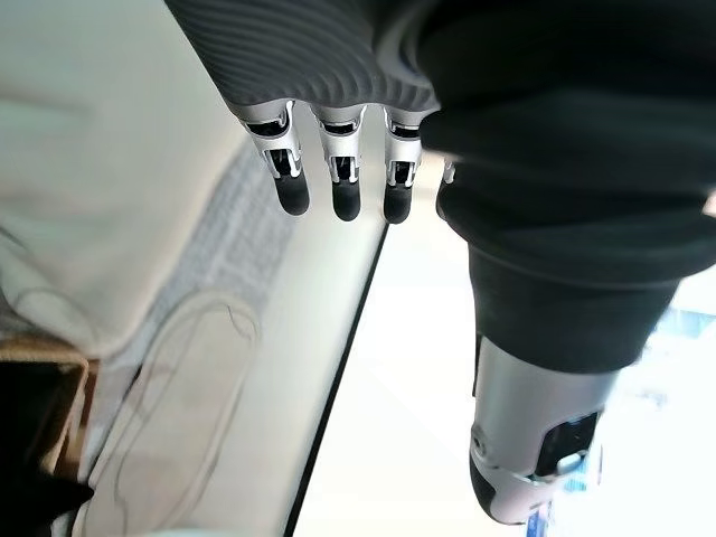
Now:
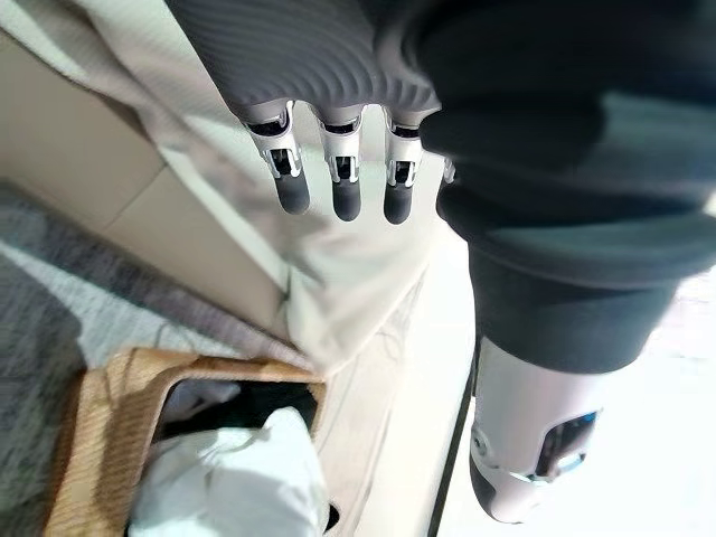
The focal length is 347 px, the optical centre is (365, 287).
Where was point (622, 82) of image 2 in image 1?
on the gripper
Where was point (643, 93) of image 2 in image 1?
on the gripper
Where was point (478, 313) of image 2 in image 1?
on the gripper
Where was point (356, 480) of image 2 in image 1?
[196, 457]
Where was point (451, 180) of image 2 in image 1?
on the gripper
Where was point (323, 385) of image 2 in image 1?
[94, 362]
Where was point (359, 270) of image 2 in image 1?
[73, 224]
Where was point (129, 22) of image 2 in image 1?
out of view
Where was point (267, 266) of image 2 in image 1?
out of view
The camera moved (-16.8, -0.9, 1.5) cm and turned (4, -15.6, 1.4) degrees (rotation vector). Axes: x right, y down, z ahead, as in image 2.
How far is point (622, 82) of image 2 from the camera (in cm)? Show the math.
Match in image 1: it moves with the camera, so can't triangulate
Depth by eye ≈ 4.4 cm
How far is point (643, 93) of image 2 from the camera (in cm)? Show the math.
Match in image 1: it moves with the camera, so can't triangulate
Depth by eye ≈ 4.4 cm
